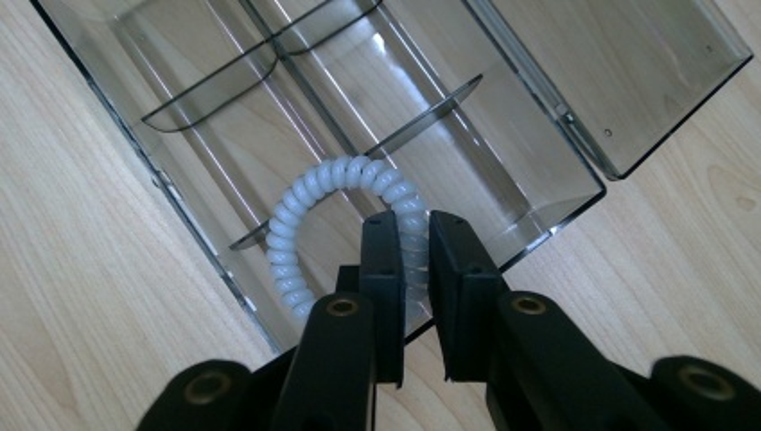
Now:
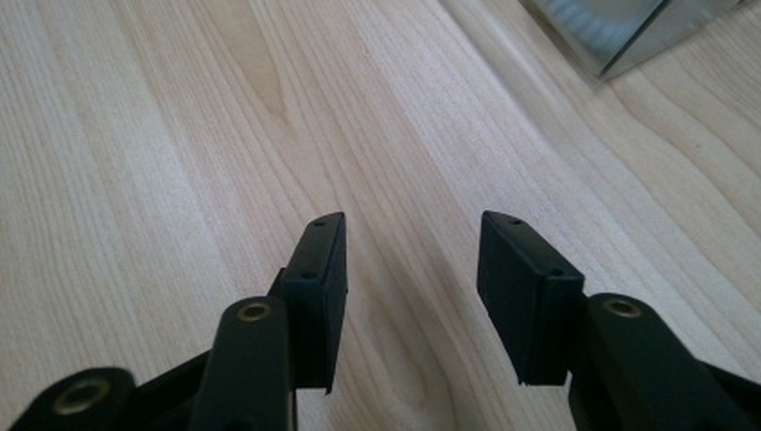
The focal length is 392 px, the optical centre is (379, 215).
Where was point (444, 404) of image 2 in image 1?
out of view
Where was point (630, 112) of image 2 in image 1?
hidden
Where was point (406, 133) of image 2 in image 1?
hidden
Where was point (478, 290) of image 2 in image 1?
on the gripper
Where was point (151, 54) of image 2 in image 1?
out of view
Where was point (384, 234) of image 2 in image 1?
out of view
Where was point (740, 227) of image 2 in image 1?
out of view
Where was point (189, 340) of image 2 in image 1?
out of view
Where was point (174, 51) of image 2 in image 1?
out of view
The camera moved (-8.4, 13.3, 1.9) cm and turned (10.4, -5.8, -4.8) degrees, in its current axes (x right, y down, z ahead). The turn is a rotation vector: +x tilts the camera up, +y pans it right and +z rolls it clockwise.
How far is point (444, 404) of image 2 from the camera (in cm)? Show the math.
Match in image 1: out of view, so can't triangulate
Depth by eye ≈ 11.4 cm
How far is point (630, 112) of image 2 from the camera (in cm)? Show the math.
Match in image 1: hidden, so can't triangulate
Depth by eye ≈ 13.5 cm
